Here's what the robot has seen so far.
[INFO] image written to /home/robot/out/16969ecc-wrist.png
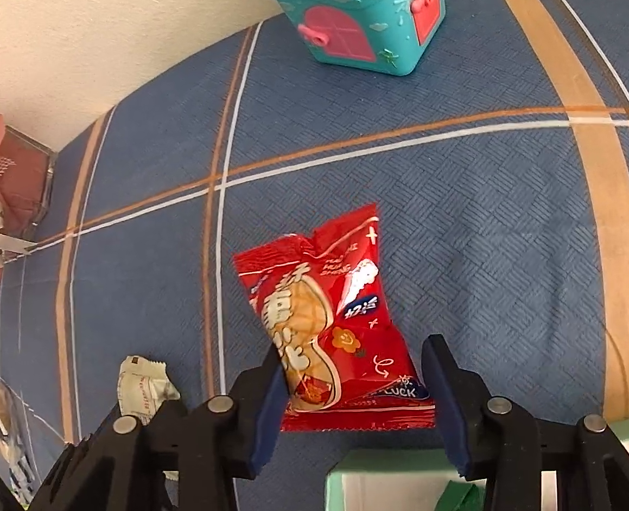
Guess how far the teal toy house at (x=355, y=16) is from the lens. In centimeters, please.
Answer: 12.6 cm
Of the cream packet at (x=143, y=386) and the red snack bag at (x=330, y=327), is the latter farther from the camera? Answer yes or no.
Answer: no
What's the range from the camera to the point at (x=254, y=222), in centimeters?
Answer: 17.8 cm
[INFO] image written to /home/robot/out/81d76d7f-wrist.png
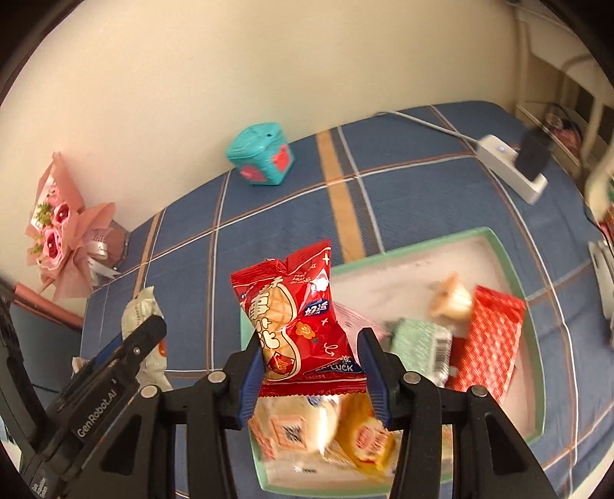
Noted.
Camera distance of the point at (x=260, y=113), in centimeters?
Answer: 35.1 cm
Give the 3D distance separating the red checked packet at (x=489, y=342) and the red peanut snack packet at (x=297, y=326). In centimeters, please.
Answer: 16.9 cm
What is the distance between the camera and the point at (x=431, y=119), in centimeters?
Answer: 32.2 cm
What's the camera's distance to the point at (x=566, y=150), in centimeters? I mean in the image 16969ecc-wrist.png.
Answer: 11.5 cm
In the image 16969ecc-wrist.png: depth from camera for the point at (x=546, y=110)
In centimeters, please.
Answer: 12.2 cm
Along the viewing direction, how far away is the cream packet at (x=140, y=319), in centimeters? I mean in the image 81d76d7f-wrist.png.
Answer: 14.0 cm
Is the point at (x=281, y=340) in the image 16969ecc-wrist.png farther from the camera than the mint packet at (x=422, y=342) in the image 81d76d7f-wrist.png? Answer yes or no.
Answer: no
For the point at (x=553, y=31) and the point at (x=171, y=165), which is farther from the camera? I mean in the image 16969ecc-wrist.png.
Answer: the point at (x=171, y=165)
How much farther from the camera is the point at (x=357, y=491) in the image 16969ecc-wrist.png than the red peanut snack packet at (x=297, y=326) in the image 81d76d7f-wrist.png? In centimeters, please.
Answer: 2.4 cm
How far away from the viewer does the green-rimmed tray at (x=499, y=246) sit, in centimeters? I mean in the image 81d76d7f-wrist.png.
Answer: 18.7 cm
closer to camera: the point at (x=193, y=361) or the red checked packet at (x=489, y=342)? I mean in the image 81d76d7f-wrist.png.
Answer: the red checked packet at (x=489, y=342)
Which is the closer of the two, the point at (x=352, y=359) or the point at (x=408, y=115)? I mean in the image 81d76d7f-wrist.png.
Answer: the point at (x=352, y=359)
